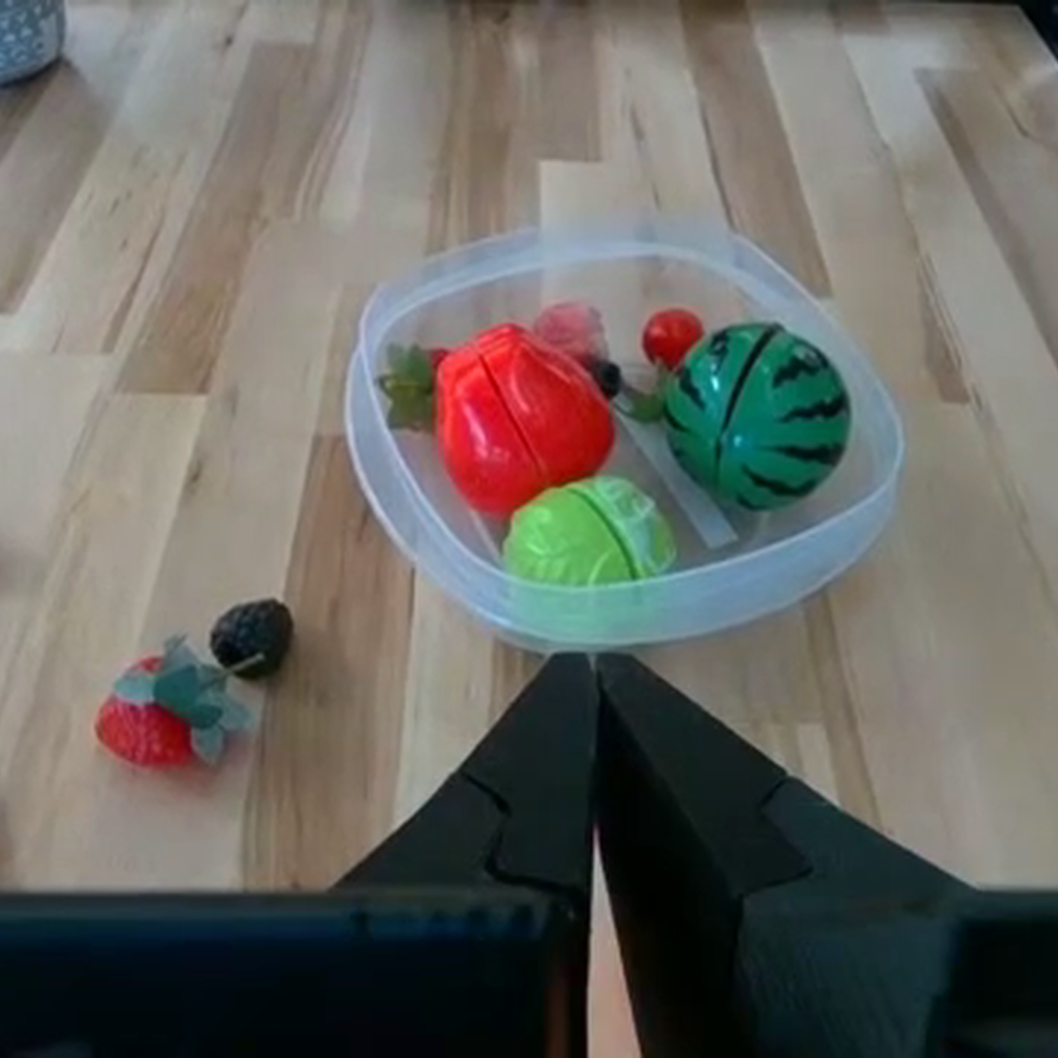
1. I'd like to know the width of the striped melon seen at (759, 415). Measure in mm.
Approximately 58 mm.
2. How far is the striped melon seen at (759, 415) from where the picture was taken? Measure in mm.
It's roughly 296 mm from the lens.
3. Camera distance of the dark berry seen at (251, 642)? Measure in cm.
Around 28.9 cm.
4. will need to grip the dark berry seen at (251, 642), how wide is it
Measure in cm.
Around 2.4 cm across.
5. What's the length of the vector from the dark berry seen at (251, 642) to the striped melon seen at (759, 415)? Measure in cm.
Straight line: 17.1 cm.
